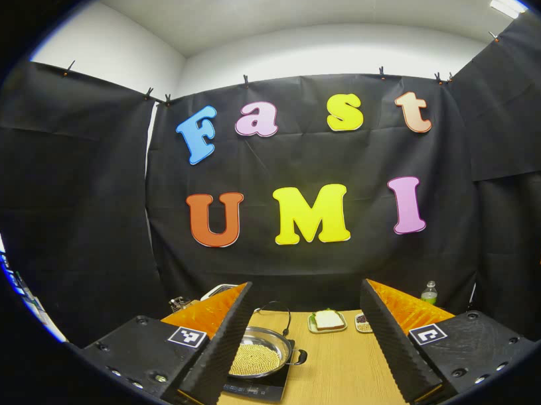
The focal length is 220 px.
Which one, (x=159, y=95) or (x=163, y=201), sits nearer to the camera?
(x=163, y=201)

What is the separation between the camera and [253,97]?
3.477ft

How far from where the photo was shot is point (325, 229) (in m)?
0.921

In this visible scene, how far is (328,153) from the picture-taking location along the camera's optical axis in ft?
3.113

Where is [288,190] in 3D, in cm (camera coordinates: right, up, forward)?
(8.2, 6.3, 97.8)

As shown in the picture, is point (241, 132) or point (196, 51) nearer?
point (241, 132)

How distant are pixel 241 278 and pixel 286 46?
1.988 m

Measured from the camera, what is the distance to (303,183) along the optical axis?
3.175 feet

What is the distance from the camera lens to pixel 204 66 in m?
1.591

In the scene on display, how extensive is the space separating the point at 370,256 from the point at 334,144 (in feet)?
2.029

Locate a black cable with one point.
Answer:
(286, 332)

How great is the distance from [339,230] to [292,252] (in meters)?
0.244

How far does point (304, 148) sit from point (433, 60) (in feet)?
4.499

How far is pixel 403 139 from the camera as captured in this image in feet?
2.744

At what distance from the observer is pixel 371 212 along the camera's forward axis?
871mm

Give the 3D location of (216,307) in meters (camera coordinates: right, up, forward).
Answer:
(-0.036, -0.072, 0.113)

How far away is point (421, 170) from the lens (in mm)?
789

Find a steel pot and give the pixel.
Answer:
(255, 357)

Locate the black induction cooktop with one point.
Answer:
[256, 389]

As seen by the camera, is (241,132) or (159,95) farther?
(159,95)

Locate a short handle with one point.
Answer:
[302, 355]
